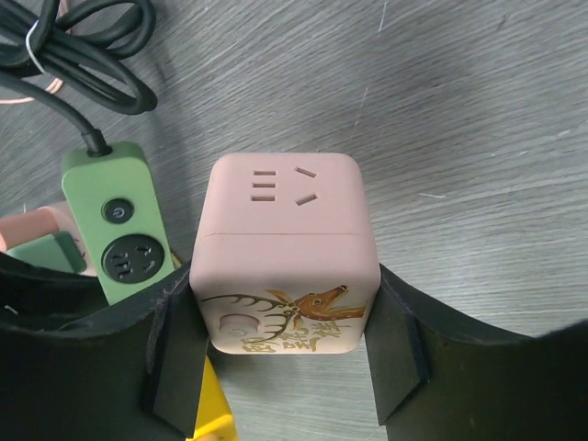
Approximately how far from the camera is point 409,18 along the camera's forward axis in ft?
0.53

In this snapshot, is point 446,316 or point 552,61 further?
point 552,61

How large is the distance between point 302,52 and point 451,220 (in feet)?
0.38

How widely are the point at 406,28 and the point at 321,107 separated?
0.06 metres

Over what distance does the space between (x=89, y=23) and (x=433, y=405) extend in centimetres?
30.7

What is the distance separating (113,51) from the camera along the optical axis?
217mm

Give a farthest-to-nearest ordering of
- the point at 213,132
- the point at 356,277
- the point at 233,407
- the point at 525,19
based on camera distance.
1. the point at 233,407
2. the point at 213,132
3. the point at 525,19
4. the point at 356,277

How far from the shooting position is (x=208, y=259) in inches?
4.05

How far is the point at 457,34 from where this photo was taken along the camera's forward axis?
15.4 cm

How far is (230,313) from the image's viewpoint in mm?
112

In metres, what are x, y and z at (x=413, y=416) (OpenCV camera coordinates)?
(0.027, 0.045, 0.082)

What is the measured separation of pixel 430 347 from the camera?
0.07 meters

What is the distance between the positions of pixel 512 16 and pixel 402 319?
0.13m

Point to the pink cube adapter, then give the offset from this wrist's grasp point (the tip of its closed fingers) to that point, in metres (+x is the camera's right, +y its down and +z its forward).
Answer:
(284, 230), offset (-0.001, -0.015, -0.041)

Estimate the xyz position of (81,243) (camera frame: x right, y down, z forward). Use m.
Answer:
(-0.186, 0.020, 0.311)

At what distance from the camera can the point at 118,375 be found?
6.5 centimetres

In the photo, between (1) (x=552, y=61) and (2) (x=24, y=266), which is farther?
(2) (x=24, y=266)

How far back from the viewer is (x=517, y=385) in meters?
0.05
